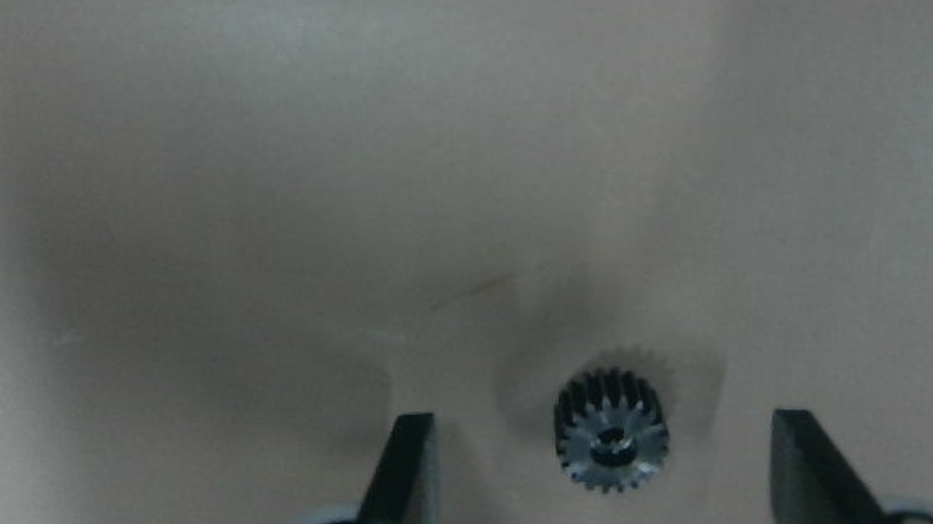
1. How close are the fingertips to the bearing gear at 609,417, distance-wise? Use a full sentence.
The straight-line distance between the gripper tips and the bearing gear at 609,417 is 1.6 centimetres.
